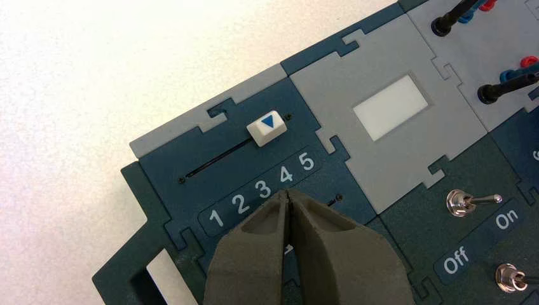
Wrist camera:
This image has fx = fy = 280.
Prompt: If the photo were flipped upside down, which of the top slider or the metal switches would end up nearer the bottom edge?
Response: the top slider

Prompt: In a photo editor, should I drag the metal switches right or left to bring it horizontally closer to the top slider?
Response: left

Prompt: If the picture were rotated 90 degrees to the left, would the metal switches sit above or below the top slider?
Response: above

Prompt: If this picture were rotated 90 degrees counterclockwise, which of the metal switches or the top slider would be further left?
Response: the top slider

